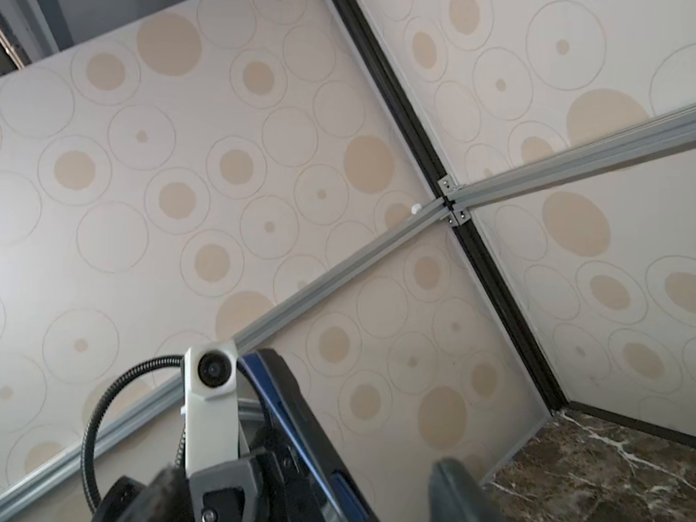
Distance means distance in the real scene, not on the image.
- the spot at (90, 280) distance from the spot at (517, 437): 821 mm.
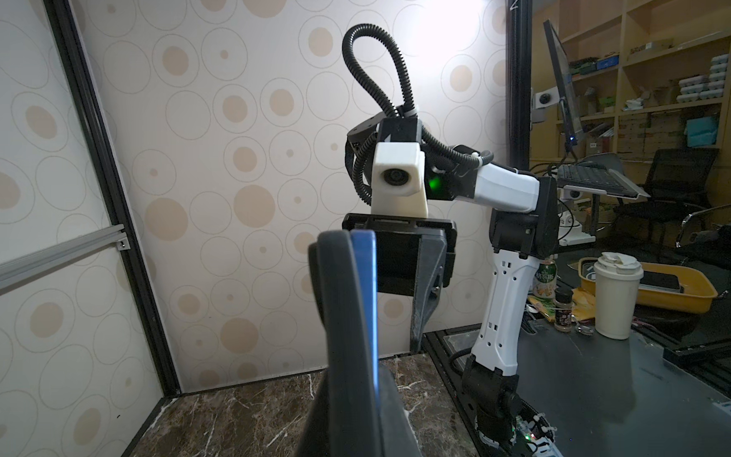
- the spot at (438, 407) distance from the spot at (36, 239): 841 mm.
